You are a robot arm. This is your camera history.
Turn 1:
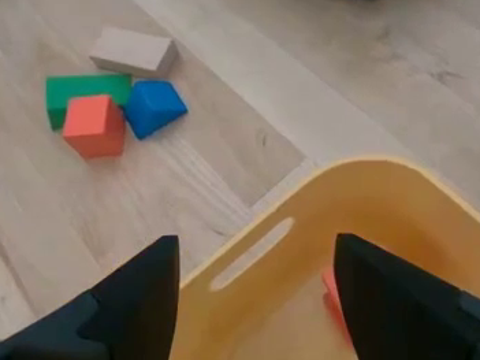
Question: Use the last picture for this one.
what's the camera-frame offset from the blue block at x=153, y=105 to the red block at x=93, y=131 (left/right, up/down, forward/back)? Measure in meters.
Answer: 0.036 m to the left, 0.018 m down, 0.011 m back

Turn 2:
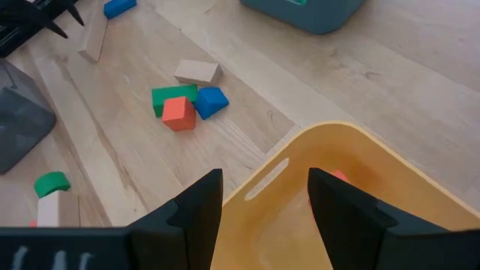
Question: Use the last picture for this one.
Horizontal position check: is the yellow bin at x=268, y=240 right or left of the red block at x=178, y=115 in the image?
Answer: right

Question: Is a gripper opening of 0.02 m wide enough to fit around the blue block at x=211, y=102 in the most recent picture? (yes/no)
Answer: no

